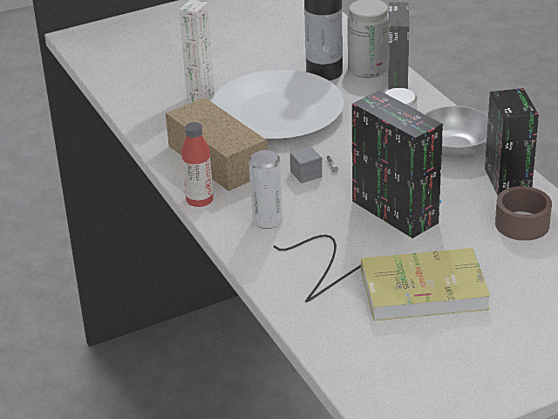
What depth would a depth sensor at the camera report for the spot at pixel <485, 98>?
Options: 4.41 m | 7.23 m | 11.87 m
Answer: 4.41 m
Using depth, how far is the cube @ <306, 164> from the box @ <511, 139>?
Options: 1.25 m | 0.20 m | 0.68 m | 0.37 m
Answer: 0.37 m
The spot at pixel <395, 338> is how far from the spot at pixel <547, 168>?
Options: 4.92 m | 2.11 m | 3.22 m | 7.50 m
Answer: 2.11 m
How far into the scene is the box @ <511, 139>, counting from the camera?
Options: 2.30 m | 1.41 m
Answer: 2.30 m
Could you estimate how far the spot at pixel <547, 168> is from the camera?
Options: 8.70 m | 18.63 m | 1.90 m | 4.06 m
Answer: 4.06 m
